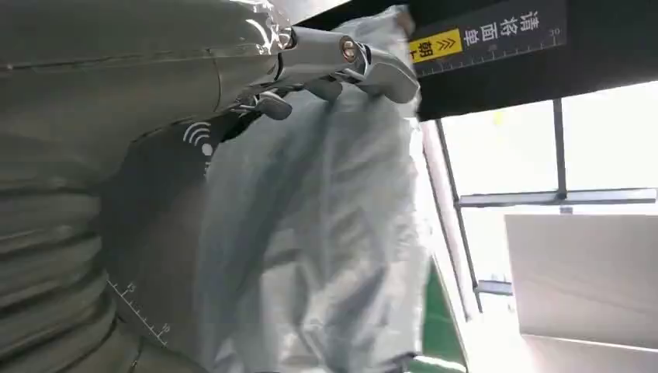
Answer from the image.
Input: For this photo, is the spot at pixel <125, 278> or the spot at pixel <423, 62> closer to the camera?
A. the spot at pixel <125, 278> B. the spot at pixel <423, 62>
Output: A
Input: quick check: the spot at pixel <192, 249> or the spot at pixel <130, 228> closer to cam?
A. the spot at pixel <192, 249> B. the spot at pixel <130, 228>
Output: B
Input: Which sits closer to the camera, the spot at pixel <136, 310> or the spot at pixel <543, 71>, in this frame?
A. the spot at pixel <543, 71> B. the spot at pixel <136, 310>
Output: B
